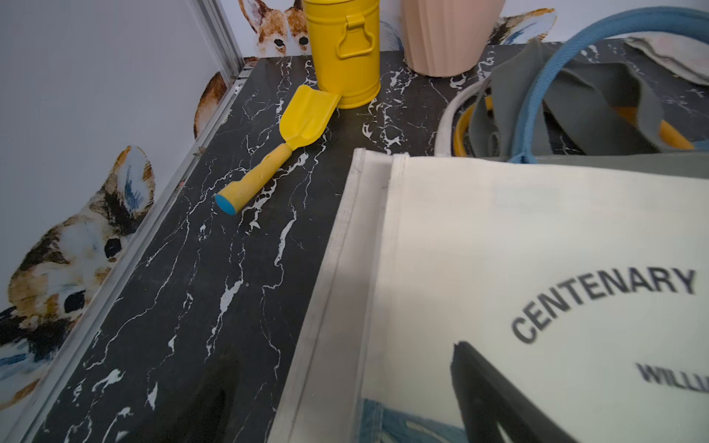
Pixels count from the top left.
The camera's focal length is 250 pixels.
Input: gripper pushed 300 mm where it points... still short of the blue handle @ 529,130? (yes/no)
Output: No.
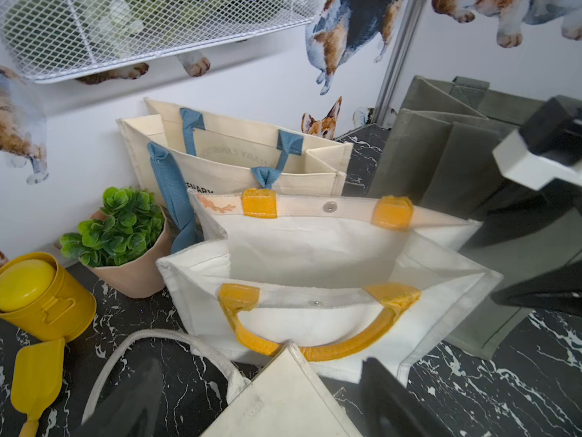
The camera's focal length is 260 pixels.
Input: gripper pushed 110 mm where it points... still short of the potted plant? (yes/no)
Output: Yes.
